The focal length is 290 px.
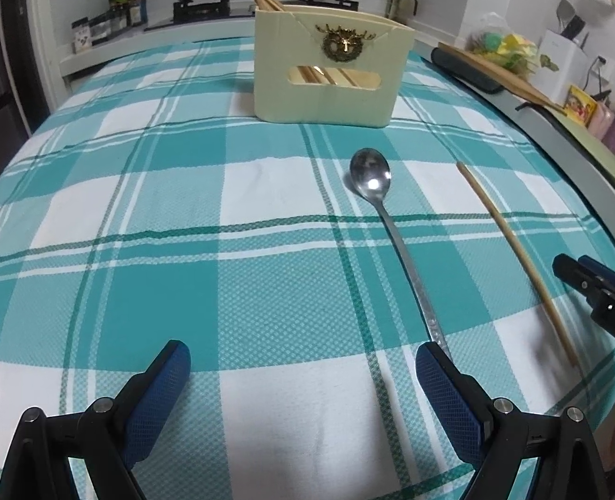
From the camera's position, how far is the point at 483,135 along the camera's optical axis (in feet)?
1.15

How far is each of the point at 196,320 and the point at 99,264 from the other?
0.281 feet

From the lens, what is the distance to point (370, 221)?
20.5 centimetres

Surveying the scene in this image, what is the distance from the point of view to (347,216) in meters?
0.20

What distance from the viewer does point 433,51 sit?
1.856 ft

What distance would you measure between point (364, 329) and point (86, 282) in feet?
0.58

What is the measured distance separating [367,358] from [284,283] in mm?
63

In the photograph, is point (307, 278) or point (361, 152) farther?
point (361, 152)

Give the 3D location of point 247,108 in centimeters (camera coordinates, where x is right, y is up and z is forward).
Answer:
(-6.9, 16.5, 30.6)

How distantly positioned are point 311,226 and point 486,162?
10.09 inches

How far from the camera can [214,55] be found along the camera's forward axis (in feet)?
1.54

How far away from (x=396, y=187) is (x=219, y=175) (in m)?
0.15

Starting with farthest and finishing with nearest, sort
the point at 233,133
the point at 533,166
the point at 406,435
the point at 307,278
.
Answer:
the point at 533,166 > the point at 233,133 > the point at 307,278 > the point at 406,435

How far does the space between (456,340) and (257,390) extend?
0.12 meters

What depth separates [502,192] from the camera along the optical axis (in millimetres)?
259

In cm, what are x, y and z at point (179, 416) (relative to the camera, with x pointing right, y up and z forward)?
(-6.0, -7.8, 11.1)

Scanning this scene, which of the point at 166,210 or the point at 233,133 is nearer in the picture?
the point at 166,210

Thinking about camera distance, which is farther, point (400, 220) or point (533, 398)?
point (400, 220)

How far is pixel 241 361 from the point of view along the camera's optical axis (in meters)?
0.13

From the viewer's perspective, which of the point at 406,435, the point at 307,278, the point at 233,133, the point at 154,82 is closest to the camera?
the point at 406,435

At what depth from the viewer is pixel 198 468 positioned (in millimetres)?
96

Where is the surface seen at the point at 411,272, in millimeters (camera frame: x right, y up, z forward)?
(67, -14, 178)

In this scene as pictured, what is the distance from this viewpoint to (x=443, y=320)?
15.8 centimetres
